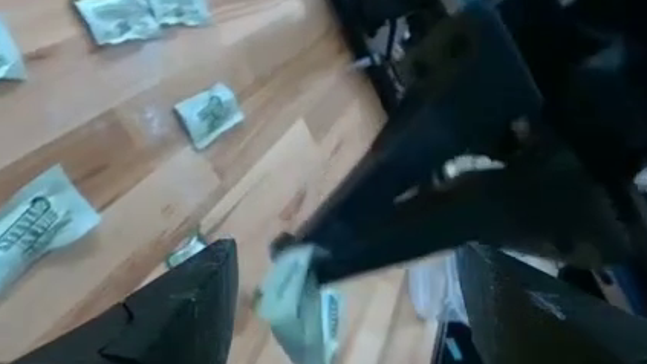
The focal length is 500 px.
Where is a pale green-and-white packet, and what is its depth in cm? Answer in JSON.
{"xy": [48, 216], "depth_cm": 23.2}
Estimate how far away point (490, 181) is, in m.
0.124
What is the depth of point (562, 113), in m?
0.121
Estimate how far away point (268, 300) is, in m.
0.102
